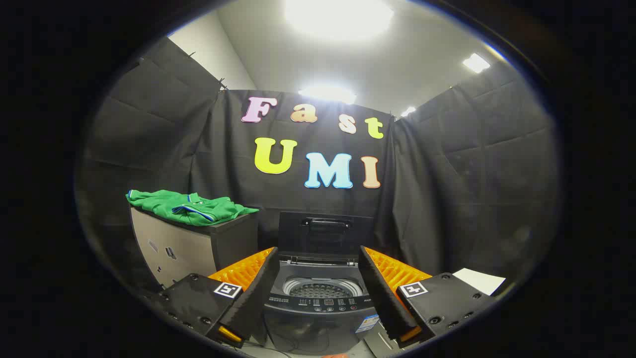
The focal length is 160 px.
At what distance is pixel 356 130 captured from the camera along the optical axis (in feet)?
4.385

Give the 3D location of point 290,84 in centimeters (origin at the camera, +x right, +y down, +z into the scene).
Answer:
(-53.6, -186.0, 215.6)

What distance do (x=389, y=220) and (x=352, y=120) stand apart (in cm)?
105.7

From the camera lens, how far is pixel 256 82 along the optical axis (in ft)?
6.523

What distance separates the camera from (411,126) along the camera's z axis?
1.214m

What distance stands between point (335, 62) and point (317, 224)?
239.5cm

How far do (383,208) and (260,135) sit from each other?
1.179 meters

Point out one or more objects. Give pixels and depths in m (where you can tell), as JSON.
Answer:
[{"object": "washing machine", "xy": [320, 308]}, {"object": "cabinet", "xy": [184, 248]}, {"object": "green clothes", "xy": [192, 206], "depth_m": 0.238}]

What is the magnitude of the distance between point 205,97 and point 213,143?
0.486 meters

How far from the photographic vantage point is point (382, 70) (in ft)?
5.473

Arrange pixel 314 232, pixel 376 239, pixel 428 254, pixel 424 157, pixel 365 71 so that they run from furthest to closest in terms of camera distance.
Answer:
pixel 365 71 > pixel 376 239 > pixel 424 157 > pixel 428 254 > pixel 314 232

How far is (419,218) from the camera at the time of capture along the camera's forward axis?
93.6 centimetres

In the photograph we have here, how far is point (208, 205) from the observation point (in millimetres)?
329

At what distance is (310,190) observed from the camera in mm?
1140

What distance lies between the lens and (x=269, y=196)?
41.97 inches

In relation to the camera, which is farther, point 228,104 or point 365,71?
point 365,71

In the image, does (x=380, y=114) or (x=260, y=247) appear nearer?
(x=260, y=247)

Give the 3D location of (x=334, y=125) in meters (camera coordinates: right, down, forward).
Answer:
(0.104, -0.559, 1.293)
